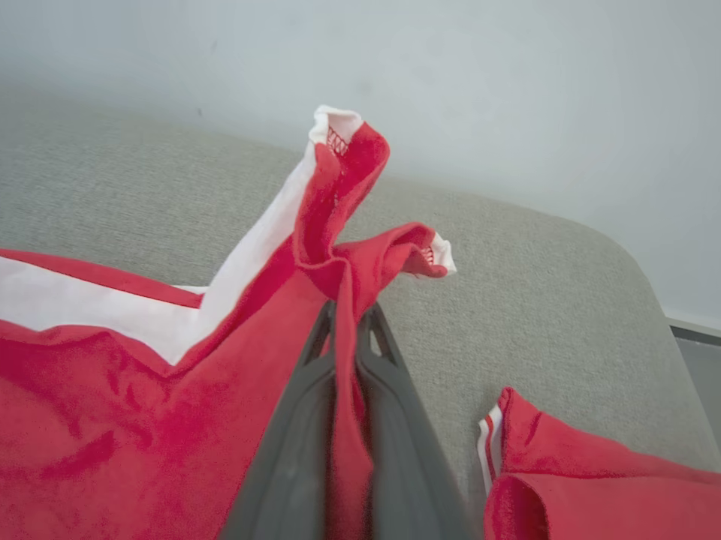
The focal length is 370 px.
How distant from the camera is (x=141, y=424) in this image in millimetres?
165

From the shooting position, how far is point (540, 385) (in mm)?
242

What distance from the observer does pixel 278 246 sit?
167mm

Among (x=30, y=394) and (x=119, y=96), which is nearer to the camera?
(x=30, y=394)

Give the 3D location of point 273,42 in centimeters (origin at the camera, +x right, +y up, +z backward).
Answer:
(-9.8, 25.5, -42.6)

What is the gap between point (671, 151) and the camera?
46.5cm

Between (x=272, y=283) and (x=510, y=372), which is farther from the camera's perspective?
(x=510, y=372)

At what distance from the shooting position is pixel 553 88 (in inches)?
16.83

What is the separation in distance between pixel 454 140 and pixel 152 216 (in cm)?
38.0

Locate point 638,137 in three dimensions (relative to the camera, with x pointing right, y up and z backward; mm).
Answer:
(345, 165, -457)

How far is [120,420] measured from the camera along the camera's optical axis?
164 millimetres

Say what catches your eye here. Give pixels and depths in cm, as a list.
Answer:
- garment [594, 480]: 18.3 cm

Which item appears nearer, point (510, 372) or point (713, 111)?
point (510, 372)

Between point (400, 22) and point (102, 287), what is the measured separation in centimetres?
38.1

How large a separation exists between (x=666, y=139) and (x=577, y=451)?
0.45m

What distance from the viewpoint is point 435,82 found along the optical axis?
0.44 meters

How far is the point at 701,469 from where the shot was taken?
9.21 inches

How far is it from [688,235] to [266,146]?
641 millimetres
